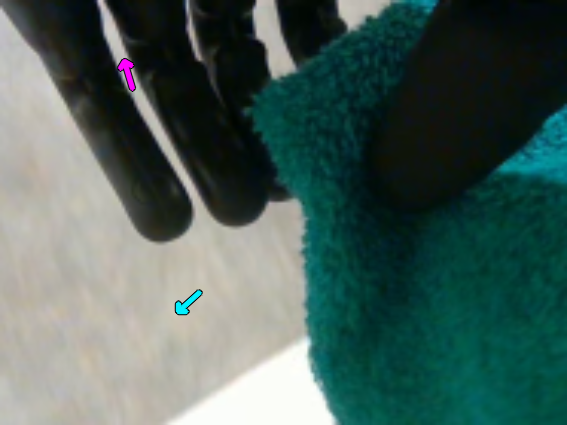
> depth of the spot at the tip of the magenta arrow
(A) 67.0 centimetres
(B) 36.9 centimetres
(A)
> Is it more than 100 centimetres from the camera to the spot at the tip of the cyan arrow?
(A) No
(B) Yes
(A)
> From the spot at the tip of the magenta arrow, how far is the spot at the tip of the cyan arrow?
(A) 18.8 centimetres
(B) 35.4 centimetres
(B)
